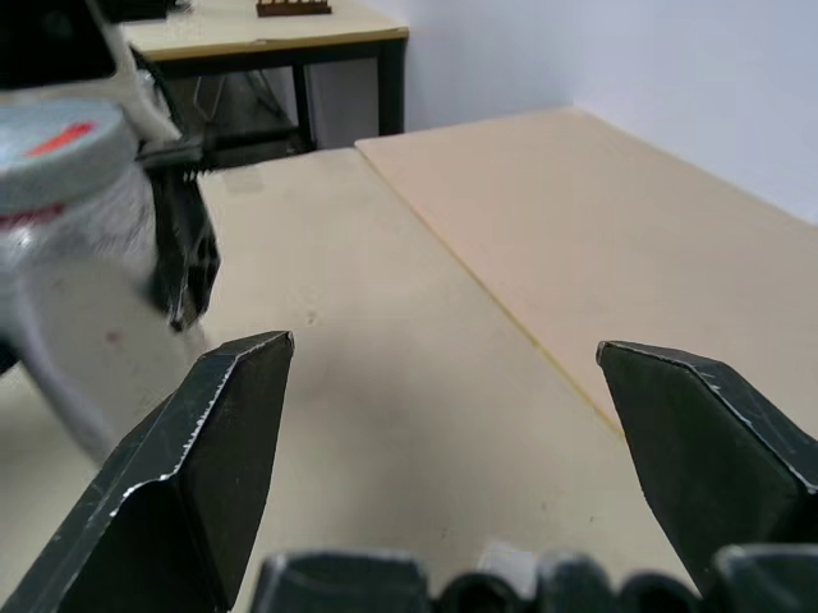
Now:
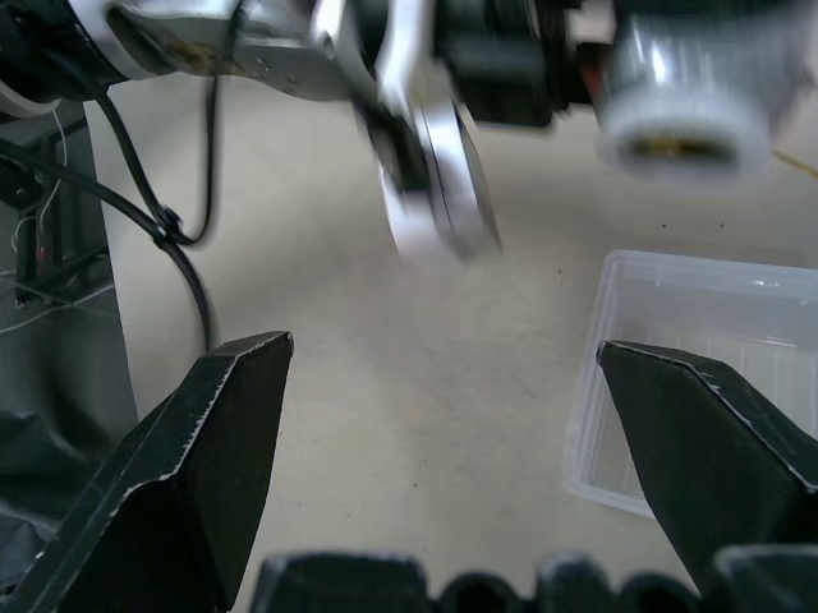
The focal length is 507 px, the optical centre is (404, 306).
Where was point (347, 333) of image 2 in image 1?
hidden
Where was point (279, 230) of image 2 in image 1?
hidden
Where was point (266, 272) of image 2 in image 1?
hidden
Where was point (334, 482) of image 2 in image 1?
out of view
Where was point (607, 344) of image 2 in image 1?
on the gripper
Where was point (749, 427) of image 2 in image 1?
on the gripper
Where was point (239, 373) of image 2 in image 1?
on the gripper
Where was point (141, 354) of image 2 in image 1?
out of view
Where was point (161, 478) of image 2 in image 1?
on the gripper
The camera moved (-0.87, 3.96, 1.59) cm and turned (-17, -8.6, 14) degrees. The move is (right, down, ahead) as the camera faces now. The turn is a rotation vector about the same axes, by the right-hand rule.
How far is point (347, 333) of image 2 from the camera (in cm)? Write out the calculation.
Match in image 1: hidden, so can't triangulate
Estimated depth ≈ 29.6 cm
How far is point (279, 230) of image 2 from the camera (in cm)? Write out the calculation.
Match in image 1: hidden, so can't triangulate
Estimated depth ≈ 34.9 cm
